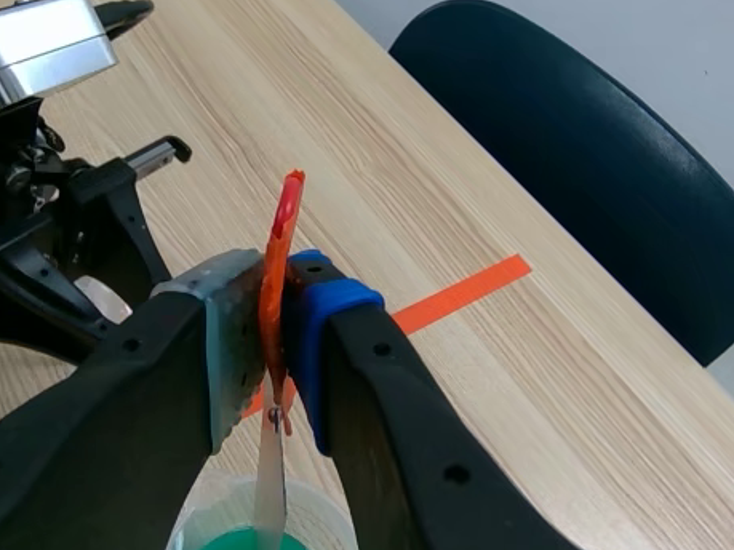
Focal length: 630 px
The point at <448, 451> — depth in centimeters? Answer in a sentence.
I'd say 6.8 cm.
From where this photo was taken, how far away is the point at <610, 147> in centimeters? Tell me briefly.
Maybe 56.9 cm.
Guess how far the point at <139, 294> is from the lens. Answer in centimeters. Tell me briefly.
24.7 cm from the camera.
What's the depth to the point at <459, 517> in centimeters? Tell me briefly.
6.0 cm, roughly.
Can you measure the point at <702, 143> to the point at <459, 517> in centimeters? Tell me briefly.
Roughly 125.0 cm in a straight line.
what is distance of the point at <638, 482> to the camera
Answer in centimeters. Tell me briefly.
43.1 cm.
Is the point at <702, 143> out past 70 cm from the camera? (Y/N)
Y
